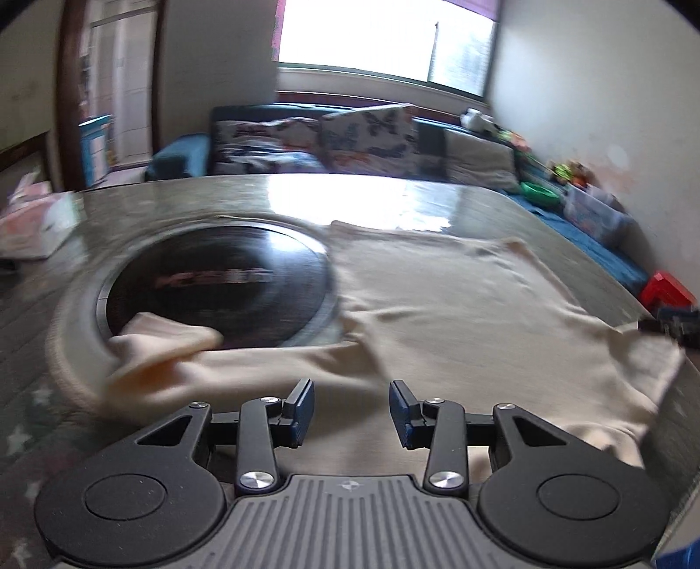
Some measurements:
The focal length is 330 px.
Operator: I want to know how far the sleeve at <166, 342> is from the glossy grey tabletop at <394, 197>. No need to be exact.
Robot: Approx. 43 cm
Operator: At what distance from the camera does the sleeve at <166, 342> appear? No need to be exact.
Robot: Approx. 18 cm
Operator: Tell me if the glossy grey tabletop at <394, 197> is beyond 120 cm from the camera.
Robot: No
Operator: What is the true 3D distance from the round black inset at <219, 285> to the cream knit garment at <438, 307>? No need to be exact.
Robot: Approx. 20 cm
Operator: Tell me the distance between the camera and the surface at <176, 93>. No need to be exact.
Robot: Approx. 146 cm
